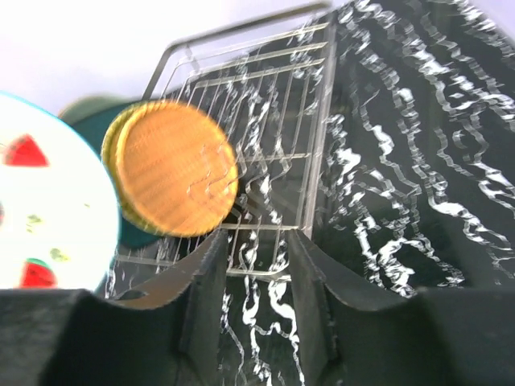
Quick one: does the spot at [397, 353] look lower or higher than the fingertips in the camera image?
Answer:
In the camera image, the spot at [397, 353] appears lower than the fingertips.
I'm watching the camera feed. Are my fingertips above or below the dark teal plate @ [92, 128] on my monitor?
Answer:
The fingertips appear below the dark teal plate @ [92, 128] in the frame.
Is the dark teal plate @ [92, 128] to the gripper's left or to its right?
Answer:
Left, I think.
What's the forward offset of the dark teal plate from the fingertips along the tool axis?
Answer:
Estimated 24.0 cm.
